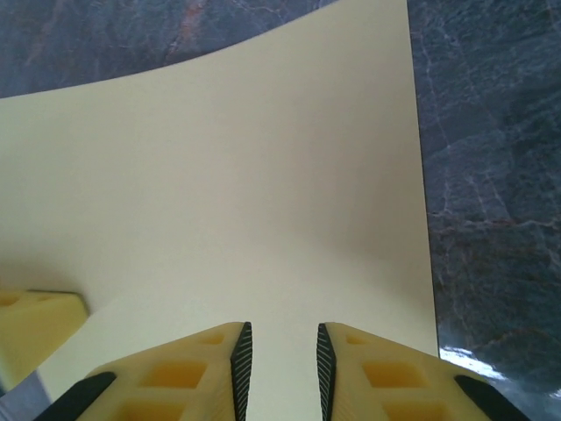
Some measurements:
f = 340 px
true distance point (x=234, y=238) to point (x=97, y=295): 13.1 centimeters
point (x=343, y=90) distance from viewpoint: 10.5 centimeters
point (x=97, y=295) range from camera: 21.8 centimeters
